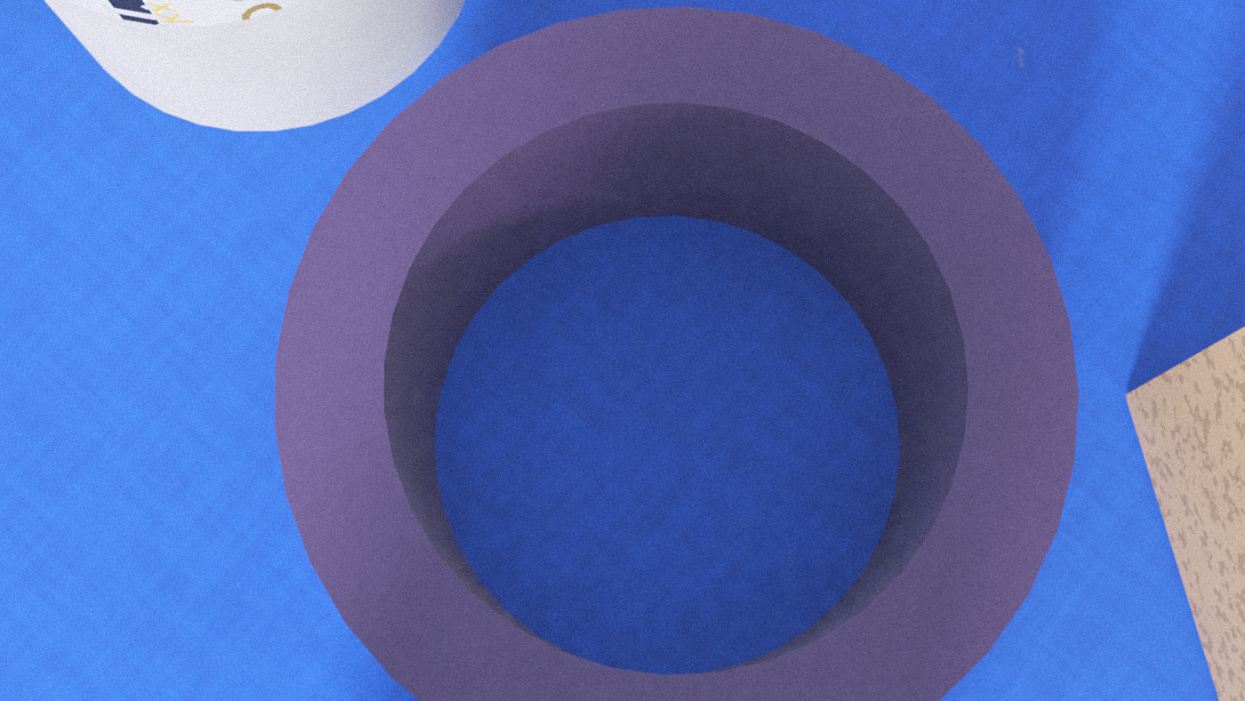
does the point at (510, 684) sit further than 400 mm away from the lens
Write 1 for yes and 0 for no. 0
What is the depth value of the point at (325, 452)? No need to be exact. 179 mm.
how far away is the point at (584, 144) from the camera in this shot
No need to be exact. 199 mm.
